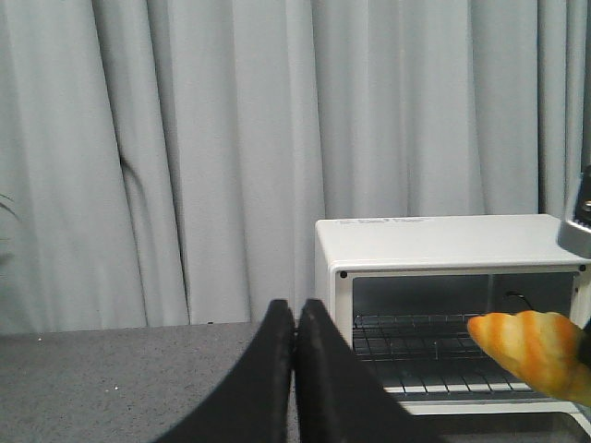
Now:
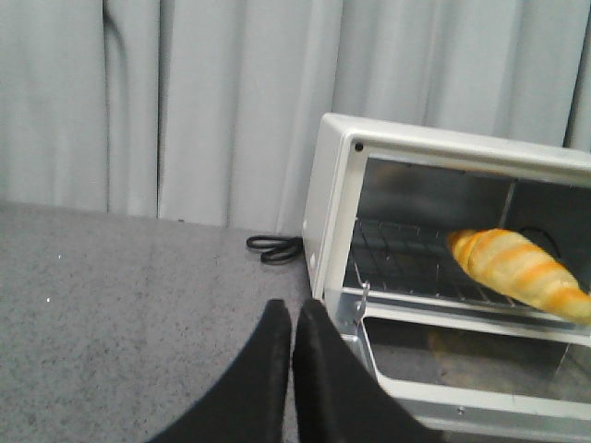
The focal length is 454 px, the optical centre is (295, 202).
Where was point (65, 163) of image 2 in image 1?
[105, 289]
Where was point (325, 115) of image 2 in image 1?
[318, 222]
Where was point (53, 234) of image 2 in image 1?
[104, 361]
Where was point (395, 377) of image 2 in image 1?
out of view
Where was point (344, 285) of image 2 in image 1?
hidden
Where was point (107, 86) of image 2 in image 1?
[132, 219]
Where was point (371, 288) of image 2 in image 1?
hidden
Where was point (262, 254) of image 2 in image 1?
hidden
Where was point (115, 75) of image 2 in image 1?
[137, 208]
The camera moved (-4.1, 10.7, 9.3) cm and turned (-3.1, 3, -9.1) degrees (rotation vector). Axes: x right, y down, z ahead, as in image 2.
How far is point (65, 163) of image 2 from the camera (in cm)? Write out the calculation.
Same point in image 1: (105, 289)
Lens distortion: small
Without the rotation = (105, 289) rotated by (3.1, -3, 9.1) degrees = (68, 232)
Parallax in y = 232 - 163 = 69 px
Pixels from centre = 232 - 202 = 30 px
Depth = (focal length · move down - pixels from centre · move ahead) / parallax = (454 · 10.7 - 30 · 9.3) / 69 = (4857.8 - 279) / 69 = 4578.8 / 69 = 66.4 cm
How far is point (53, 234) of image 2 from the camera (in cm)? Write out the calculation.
Same point in image 1: (104, 361)
Lens distortion: small
Without the rotation = (104, 361) rotated by (3.1, -3, 9.1) degrees = (57, 303)
Parallax in y = 303 - 234 = 69 px
Pixels from centre = 303 - 202 = 101 px
Depth = (focal length · move down - pixels from centre · move ahead) / parallax = (454 · 10.7 - 101 · 9.3) / 69 = (4857.8 - 939.3) / 69 = 3918.5 / 69 = 56.8 cm
